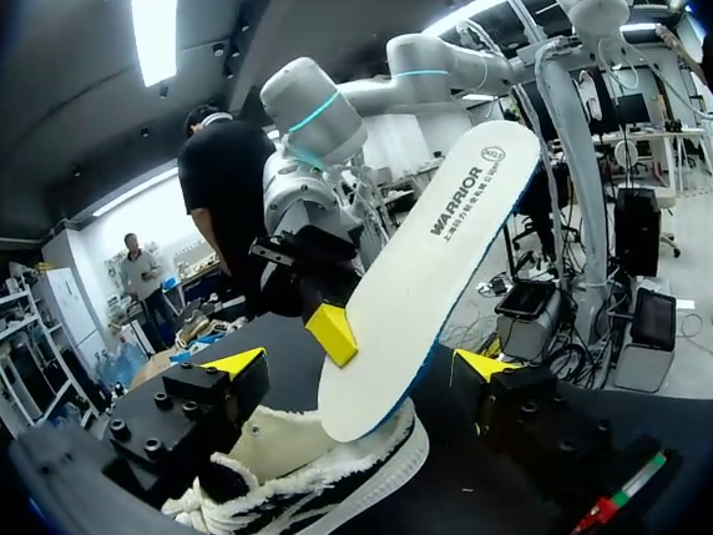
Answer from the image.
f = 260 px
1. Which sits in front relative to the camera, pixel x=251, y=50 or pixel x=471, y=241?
Pixel x=471, y=241
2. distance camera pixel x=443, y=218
15.0 centimeters
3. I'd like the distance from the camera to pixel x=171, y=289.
335.9 centimeters
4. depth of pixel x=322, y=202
30.9 centimeters
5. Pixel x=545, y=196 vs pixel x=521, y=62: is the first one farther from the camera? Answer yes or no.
Yes
